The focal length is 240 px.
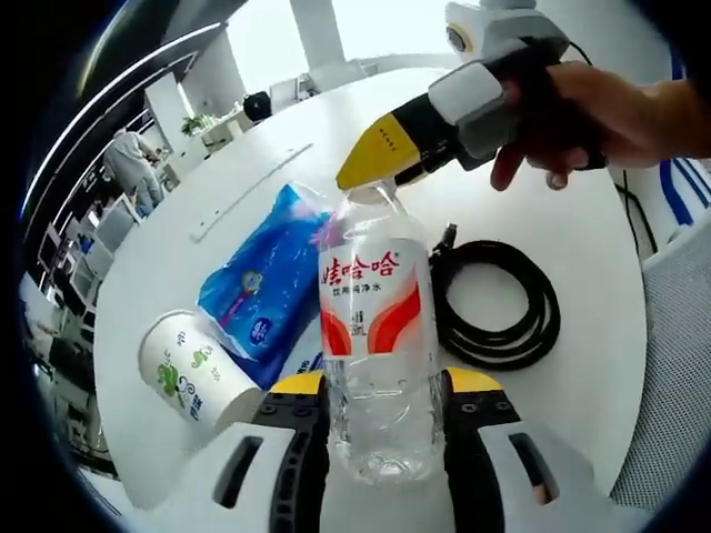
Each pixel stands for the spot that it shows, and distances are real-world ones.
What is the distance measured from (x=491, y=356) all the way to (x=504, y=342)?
0.044 feet

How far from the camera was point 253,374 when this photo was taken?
141 mm

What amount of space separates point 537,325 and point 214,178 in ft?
2.224

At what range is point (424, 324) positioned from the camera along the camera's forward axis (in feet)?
0.322

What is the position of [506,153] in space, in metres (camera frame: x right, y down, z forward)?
(0.078, -0.074, 0.115)

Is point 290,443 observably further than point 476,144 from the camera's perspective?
No

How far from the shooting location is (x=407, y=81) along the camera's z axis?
79.0cm

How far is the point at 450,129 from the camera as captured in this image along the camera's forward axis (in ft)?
0.290

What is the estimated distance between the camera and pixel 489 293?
16.7 centimetres

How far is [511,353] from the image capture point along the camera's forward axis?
130mm

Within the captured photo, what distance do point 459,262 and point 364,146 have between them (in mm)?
119

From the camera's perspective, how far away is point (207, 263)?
9.92 inches

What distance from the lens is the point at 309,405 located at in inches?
3.04

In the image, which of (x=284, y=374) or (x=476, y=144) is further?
(x=284, y=374)

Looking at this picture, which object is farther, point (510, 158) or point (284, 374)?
point (284, 374)

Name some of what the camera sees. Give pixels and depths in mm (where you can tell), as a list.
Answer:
- white paper cup [191, 372]: 95 mm
- standing person [132, 167]
- coiled black cable [497, 305]
- round white counter [578, 255]: 169 mm
- blue plastic packet [261, 283]: 171 mm
- thin white strip [250, 191]: 342 mm

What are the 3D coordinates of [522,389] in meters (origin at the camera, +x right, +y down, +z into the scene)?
(0.096, 0.077, 0.121)

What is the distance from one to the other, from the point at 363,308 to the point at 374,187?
0.062m
